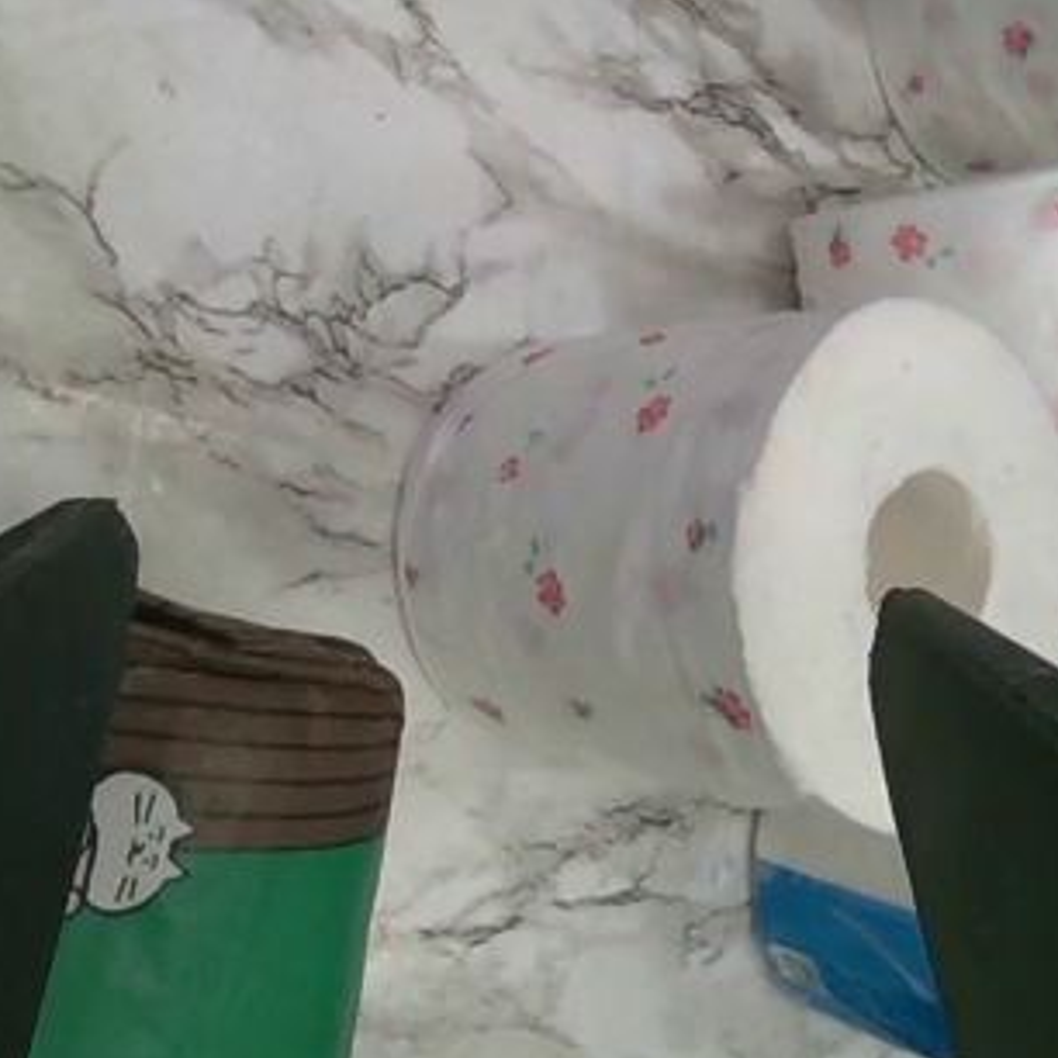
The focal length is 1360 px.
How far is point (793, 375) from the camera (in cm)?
24.8
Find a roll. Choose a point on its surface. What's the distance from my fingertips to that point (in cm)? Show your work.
Where the fingertips would meet: pixel (480, 622), depth ≈ 14.9 cm
Roll: pixel (662, 523), depth ≈ 25.5 cm
Ahead = object depth − fingertip depth = 25.5 − 14.9 = 10.6 cm
Right of the fingertips ≈ 3.0 cm
Down from the fingertips ≈ -0.5 cm
Distance = √(ahead² + right² + down²) = √(10.6² + 3.0² + (-0.5)²) = 11.0 cm
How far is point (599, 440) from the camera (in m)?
0.28
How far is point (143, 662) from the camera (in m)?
0.18
